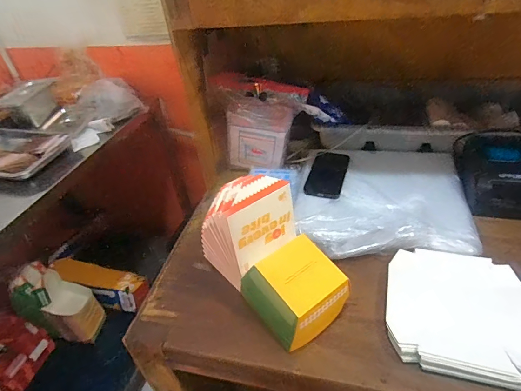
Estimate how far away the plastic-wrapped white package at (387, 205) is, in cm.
69.4
